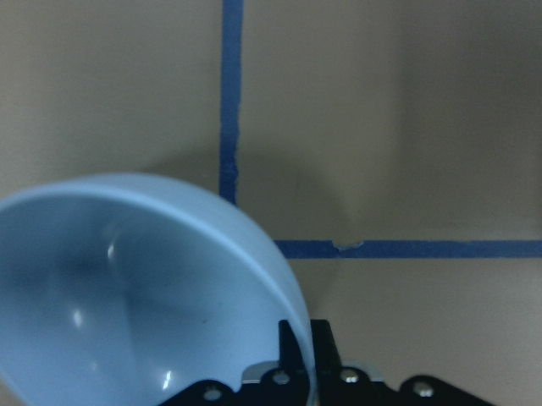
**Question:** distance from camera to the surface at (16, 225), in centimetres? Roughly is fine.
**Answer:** 16cm

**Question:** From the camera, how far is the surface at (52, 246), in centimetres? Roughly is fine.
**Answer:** 18cm

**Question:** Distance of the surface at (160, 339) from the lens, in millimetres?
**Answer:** 201mm

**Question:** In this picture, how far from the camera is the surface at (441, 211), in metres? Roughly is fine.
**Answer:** 0.21m

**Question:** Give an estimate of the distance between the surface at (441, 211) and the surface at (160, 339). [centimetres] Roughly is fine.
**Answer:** 16cm

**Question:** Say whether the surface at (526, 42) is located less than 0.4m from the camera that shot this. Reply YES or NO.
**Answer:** YES

